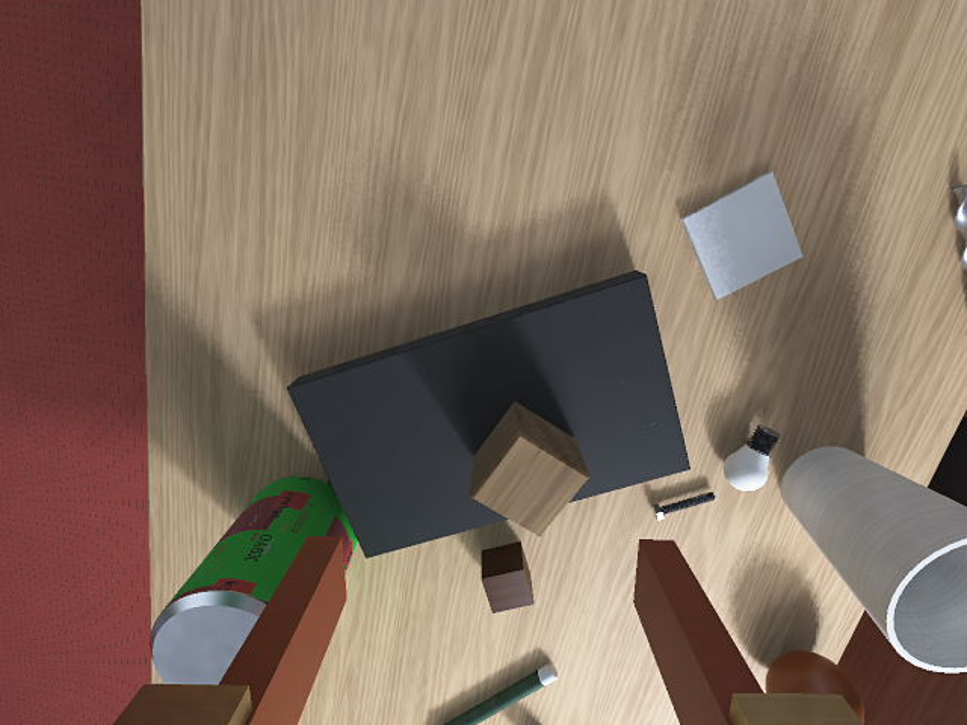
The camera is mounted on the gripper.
Query: What is the separation between the fingertips and the cube seen at <506, 577>? [centimetres] Tell me briefly.
Result: Approximately 17.5 centimetres.
Query: In this image, is the cup less than 40 centimetres from the tips of the fingers?
Result: yes
Query: Does reaching the box seen at <461, 387> mean moving the hand left or right? Tell me briefly.
Result: Left for the box seen at <461, 387>.
Query: From what the wrist cam shows, up or down to be dead-on the box seen at <461, 387>? Tell me briefly.
Result: Up from the camera's view.
Query: Based on the wrist camera, what up or down move of the end effector aligns it with the can? [centimetres] Tell me briefly.
Result: Shift 5.6 centimetres down to line up.
Query: What's the left-right and up-down distance between where the gripper is pointing and the tile seen at <742, 236>? [centimetres] Tell me briefly.
Result: 13.9 centimetres right and 9.9 centimetres up.
Query: How far do I need to slide sideways to line up with the can? [centimetres] Tell me briefly.
Result: It's 11.5 centimetres left.
Query: What is the projected distance from the fingertips to the bulb along the approach direction? [centimetres] Tell me briefly.
Result: Something like 14.2 centimetres.
